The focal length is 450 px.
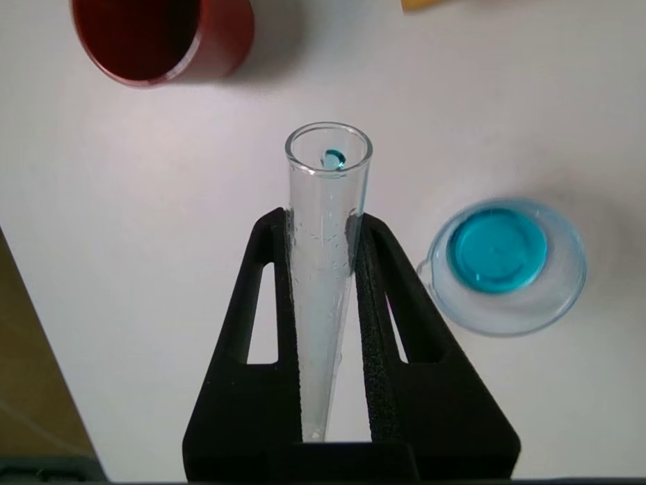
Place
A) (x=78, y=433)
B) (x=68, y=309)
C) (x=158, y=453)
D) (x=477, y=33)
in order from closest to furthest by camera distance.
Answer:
(x=477, y=33) < (x=68, y=309) < (x=158, y=453) < (x=78, y=433)

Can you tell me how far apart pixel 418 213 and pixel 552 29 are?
0.14 metres

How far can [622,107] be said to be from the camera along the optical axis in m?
0.28

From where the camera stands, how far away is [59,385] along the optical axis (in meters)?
1.52

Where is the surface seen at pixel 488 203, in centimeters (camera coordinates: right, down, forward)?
(10.9, -2.6, 30.8)

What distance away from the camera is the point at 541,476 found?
361 millimetres

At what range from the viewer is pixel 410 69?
29.7cm

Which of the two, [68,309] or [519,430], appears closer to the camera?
[519,430]

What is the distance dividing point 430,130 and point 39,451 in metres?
2.00

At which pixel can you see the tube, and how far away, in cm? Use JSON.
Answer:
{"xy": [324, 272], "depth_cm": 12.0}

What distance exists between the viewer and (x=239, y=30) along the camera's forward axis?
0.27 meters

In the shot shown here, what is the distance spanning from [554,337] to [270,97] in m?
0.26

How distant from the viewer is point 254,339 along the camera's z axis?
0.38 meters

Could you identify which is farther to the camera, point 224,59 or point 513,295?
point 513,295

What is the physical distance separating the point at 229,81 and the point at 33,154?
0.20 m

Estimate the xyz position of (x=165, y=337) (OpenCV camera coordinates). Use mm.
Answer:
(-144, 86, 398)

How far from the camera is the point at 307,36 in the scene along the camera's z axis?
0.994ft

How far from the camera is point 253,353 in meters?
0.38
